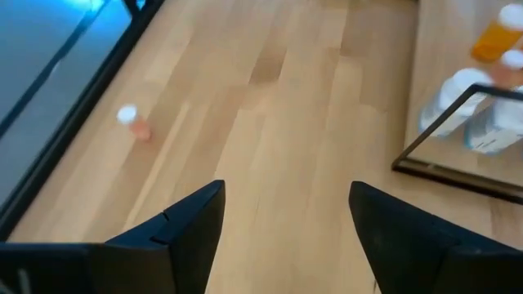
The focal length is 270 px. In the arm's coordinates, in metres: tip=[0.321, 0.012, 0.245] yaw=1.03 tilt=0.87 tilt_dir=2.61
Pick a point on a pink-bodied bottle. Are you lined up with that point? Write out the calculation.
Pink-bodied bottle: pixel (134, 123)
Spot straight below the gripper: (274, 264)
Error right in the image ≈ -0.196 m
Error up in the image ≈ 0.179 m
Image right, in the arm's axes = (cos(yaw), sin(yaw)) = (cos(1.03), sin(1.03)) = (0.515, 0.857)
Image up, in the arm's axes = (-sin(yaw), cos(yaw)) = (-0.857, 0.515)
Move = error right × image right + error up × image up = -0.196 × (0.515, 0.857) + 0.179 × (-0.857, 0.515) = (-0.254, -0.076) m
Target = tip + move = (0.321, 0.012) + (-0.254, -0.076) = (0.067, -0.064) m
Distance to move = √((-0.254)² + (-0.076)²) = 0.265 m
Lined up (within 0.02 m)? 0.265 ≥ 0.02, so no
